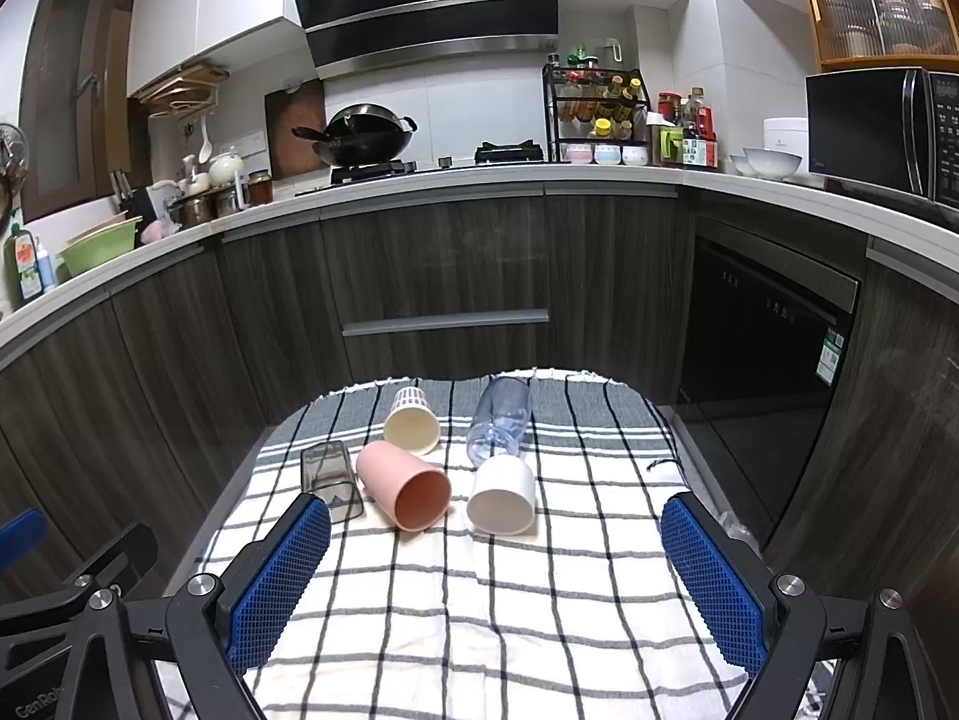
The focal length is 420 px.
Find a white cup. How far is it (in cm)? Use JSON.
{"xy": [502, 498], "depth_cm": 38.8}
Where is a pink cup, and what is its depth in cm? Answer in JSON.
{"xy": [423, 498], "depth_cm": 43.6}
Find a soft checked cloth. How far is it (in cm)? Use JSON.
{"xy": [449, 657], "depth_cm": 28.6}
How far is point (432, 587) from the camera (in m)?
0.355
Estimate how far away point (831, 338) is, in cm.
49.2
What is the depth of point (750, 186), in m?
0.619
